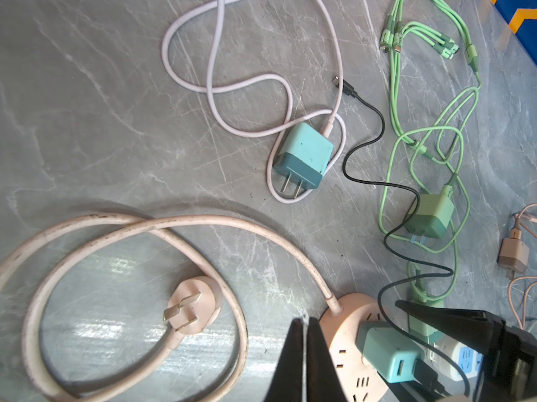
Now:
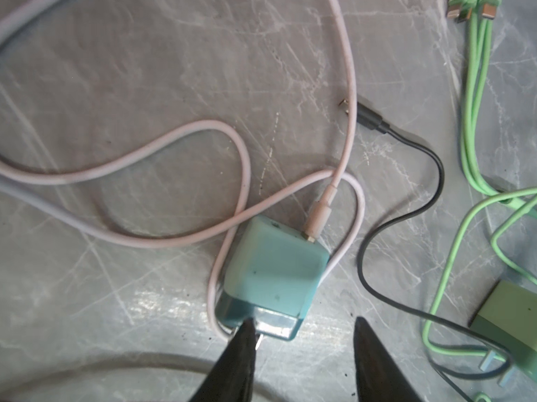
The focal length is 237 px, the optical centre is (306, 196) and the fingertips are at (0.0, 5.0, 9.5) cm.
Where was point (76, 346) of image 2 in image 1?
[193, 188]
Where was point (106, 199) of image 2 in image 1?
[220, 105]
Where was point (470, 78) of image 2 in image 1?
[392, 78]
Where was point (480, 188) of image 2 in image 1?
[402, 135]
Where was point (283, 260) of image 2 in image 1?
[314, 141]
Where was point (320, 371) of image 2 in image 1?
[323, 235]
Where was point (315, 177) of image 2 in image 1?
[323, 111]
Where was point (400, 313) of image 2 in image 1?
[365, 204]
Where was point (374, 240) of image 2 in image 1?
[350, 156]
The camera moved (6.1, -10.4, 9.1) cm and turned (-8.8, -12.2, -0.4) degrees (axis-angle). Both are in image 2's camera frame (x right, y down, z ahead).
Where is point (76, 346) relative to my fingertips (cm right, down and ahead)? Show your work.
In image 1: (193, 188)
Lens distortion: small
With the camera's turn undone = (193, 188) rotated by (8.8, 12.2, 0.4) degrees = (249, 152)
Shift in y = 152 - 346 = -194 px
Pixels from centre = 152 - 196 = -44 px
Depth = (focal length · move down - pixels from centre · move ahead) / shift = (237 · (-10.4) - (-44) · 9.1) / (-194) = (-2464.8 - (-400.4)) / (-194) = -2064.4 / (-194) = 10.6 cm
Right of the camera ≈ -10.4 cm
Down from the camera ≈ 6.3 cm
Offset = (right, down, depth) - fingertips = (-10.4, 6.3, 10.6) - (0.0, 5.0, 9.5) = (-10.4, 1.3, 1.1) cm
Would the fingertips close on that exact spot? no
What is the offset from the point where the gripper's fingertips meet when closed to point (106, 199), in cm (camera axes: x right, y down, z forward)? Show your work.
In image 1: (220, 105)
Lens distortion: small
With the camera's turn undone = (220, 105) rotated by (8.8, 12.2, 0.4) degrees = (271, 66)
Shift in x = 271 - 106 = 165 px
Pixels from centre = 271 - 306 = -35 px
Depth = (focal length · move right - pixels from centre · move ahead) / shift = (237 · 6.1 - (-35) · 9.1) / 165 = (1445.7 - (-318.5)) / 165 = 1764.2 / 165 = 10.7 cm
Right of the camera = (x - centre x) · depth / focal length = (106 - 306) · 10.7 / 237 = -9.0 cm
Down from the camera = (y - centre y) · depth / focal length = (199 - 196) · 10.7 / 237 = 0.1 cm
Offset = (right, down, depth) - fingertips = (-9.0, 0.1, 10.7) - (0.0, 5.0, 9.5) = (-9.0, -4.9, 1.2) cm
Would the fingertips close on that exact spot? no
